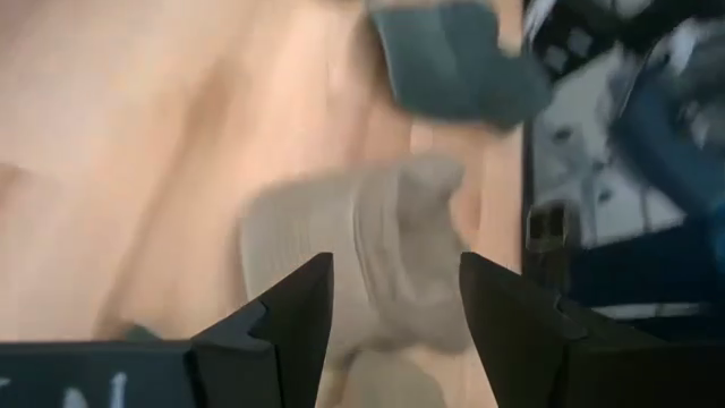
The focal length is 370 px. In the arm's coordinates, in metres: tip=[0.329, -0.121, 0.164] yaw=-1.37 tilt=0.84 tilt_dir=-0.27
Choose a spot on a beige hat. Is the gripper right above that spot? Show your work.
Beige hat: pixel (366, 214)
Spot straight below the gripper: (268, 319)
Error right in the picture ≈ 0.048 m
Error up in the picture ≈ 0.067 m
Picture right, in the arm's axes = (cos(yaw), sin(yaw)) = (cos(-1.37), sin(-1.37)) = (0.199, -0.980)
Picture up, in the arm's axes = (-sin(yaw), cos(yaw)) = (0.980, 0.199)
Move = error right · picture right + error up · picture up = 0.048 · (0.199, -0.980) + 0.067 · (0.980, 0.199) = (0.075, -0.034) m
New position = tip + move = (0.329, -0.121) + (0.075, -0.034) = (0.404, -0.155) m
Distance to move = √(0.075² + (-0.034)²) = 0.082 m
Lined up (within 0.02 m)? 0.082 ≥ 0.02, so no
